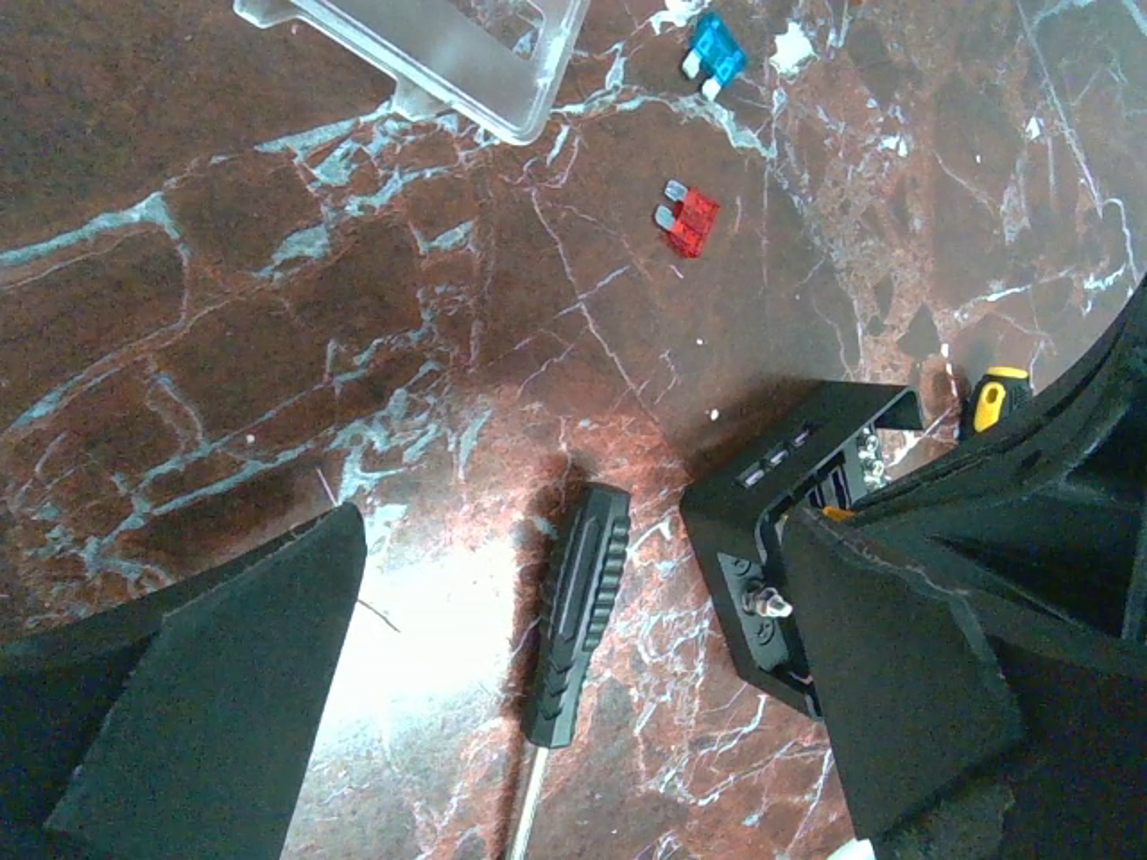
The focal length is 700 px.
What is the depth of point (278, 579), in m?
0.110
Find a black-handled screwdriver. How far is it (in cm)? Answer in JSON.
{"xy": [586, 563], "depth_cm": 18.7}
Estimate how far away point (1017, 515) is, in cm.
14.6
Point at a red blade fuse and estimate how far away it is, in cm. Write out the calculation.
Position in the image: (687, 223)
Opposite edges: (672, 244), (696, 190)
Apparent size = sqrt((696 - 672)^2 + (244 - 190)^2) = 59 px
Physical size ≈ 1.8 cm
Depth = focal length * physical size / apparent size = 700 * 1.8 / 59 = 21.4 cm
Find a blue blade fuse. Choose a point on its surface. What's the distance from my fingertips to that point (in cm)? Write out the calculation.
Where the fingertips would meet: at (546, 516), depth ≈ 15.0 cm
Blue blade fuse: at (719, 54), depth ≈ 20.7 cm
Forward = object depth - fingertip depth = 20.7 - 15.0 = 5.7 cm
Right of the fingertips ≈ 4.9 cm
Down from the fingertips ≈ -13.0 cm
Distance = sqrt(forward^2 + right^2 + down^2) = sqrt(5.7^2 + 4.9^2 + (-13.0)^2) = 15.0 cm
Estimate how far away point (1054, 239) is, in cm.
34.7
